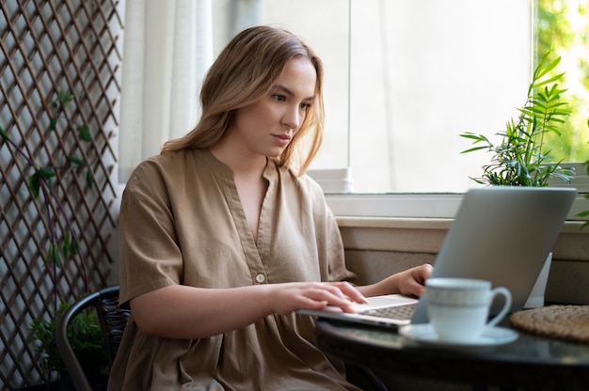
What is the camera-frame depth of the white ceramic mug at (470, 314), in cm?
88.6
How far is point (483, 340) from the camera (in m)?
0.93
